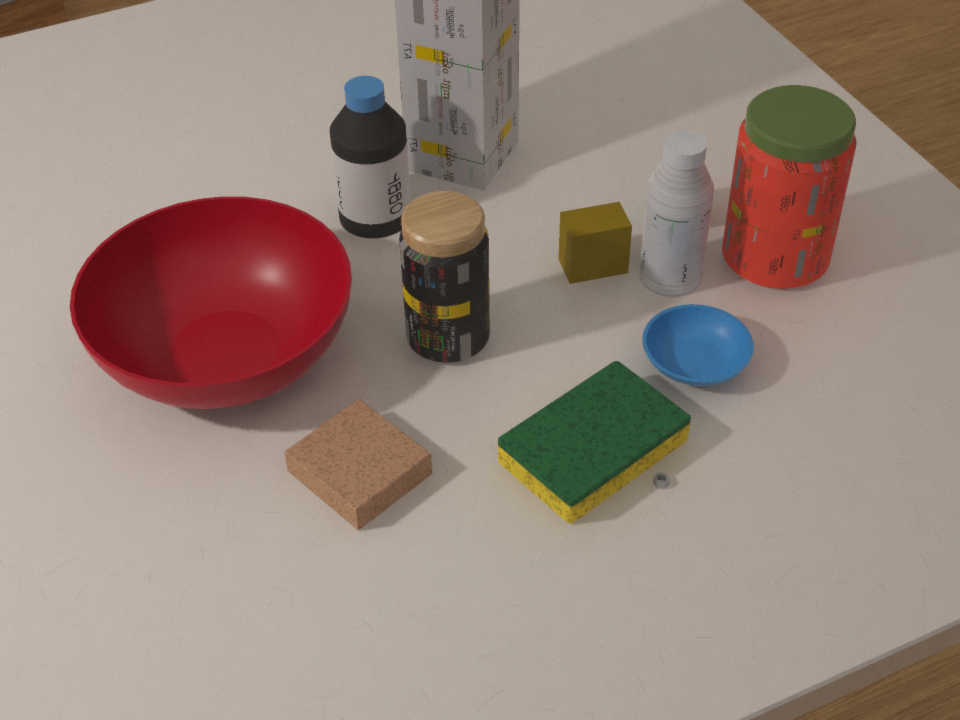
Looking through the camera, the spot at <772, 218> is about one hundred one centimetres away.
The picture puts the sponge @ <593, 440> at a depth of ninety-two centimetres.
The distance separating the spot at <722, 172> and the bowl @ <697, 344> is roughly twenty-one centimetres.
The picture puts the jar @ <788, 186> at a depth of ninety-eight centimetres.
